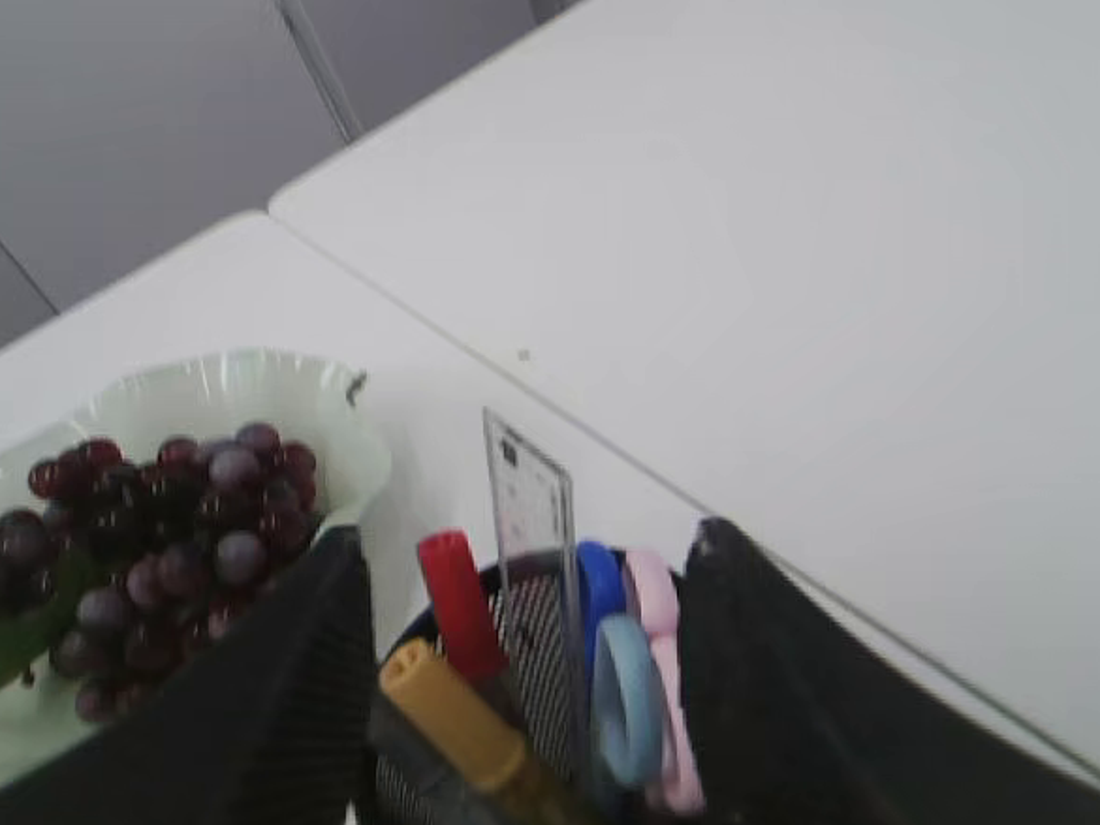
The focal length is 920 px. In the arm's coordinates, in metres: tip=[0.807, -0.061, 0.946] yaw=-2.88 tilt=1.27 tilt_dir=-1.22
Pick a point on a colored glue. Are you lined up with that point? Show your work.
Colored glue: at (630, 701)
Going straight down, the gripper lands at: (619, 755)
Gap right in the image: about 0.005 m
Gap up in the image: about 0.006 m
Image right, in the arm's axes = (cos(yaw), sin(yaw)) = (cos(-2.88), sin(-2.88)) = (-0.966, -0.259)
Image up, in the arm's axes = (-sin(yaw), cos(yaw)) = (0.259, -0.966)
Move = gap right * image right + gap up * image up = 0.005 * (-0.966, -0.259) + 0.006 * (0.259, -0.966) = (-0.003, -0.007) m
Target = tip + move = (0.807, -0.061) + (-0.003, -0.007) = (0.804, -0.068) m
Distance to move = sqrt((-0.003)^2 + (-0.007)^2) = 0.008 m
Lined up (within 0.02 m)? 0.008 < 0.02, so yes
